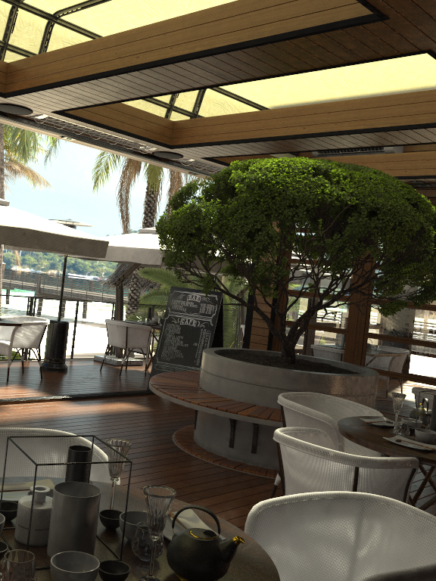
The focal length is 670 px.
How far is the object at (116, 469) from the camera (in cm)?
206.6
